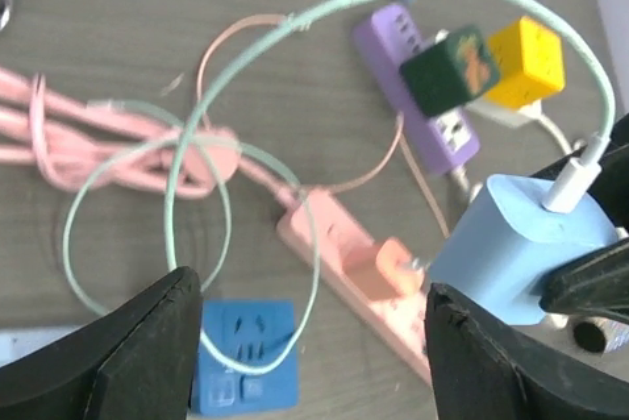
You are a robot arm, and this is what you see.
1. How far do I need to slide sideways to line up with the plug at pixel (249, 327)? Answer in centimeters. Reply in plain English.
The left-right offset of the plug at pixel (249, 327) with respect to the end effector is 3.7 centimeters to the left.
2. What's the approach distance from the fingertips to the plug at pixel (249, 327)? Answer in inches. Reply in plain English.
In the gripper's forward direction, the gap from the tips to the plug at pixel (249, 327) measures 2.8 inches.
